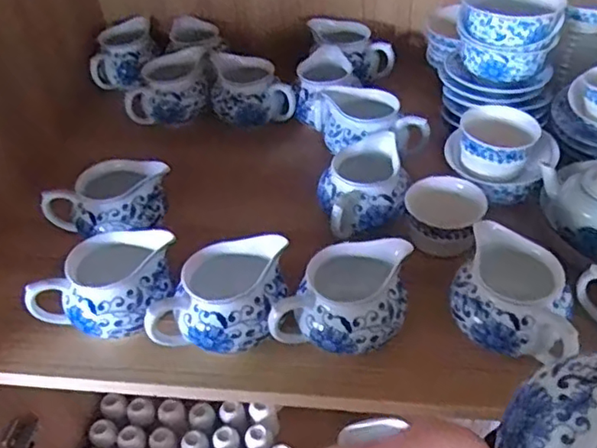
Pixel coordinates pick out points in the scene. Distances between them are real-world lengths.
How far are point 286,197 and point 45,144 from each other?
309 mm

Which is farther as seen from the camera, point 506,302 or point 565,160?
point 565,160

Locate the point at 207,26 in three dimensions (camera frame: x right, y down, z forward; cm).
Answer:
(-11.0, -23.9, 72.2)

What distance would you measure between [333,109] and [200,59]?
173 mm

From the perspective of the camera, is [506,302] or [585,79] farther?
[585,79]

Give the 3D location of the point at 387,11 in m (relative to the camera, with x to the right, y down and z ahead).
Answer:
(0.104, -0.248, 0.692)

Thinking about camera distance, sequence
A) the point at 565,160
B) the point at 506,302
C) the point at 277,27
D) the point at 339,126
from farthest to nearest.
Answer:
the point at 277,27, the point at 339,126, the point at 565,160, the point at 506,302

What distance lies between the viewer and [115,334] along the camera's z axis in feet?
1.397

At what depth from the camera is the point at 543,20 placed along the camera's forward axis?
1.716 feet

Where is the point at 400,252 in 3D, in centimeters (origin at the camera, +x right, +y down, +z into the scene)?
(7.2, 2.0, 41.8)

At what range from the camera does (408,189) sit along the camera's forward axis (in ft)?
1.627

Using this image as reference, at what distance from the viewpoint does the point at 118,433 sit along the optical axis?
751mm

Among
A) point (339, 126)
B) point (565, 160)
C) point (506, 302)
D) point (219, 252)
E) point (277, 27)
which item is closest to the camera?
point (506, 302)

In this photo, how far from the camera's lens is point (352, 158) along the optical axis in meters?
0.508

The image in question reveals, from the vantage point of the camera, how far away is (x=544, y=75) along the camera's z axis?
1.903ft

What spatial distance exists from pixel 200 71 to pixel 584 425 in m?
0.537

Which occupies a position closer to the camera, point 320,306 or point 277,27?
point 320,306

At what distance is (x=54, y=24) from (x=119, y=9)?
0.390 ft

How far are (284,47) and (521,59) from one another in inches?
11.82

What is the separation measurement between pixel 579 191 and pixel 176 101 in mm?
402

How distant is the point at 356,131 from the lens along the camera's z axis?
560 millimetres

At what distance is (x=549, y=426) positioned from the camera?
22.4cm

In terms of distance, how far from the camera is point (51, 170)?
735 millimetres
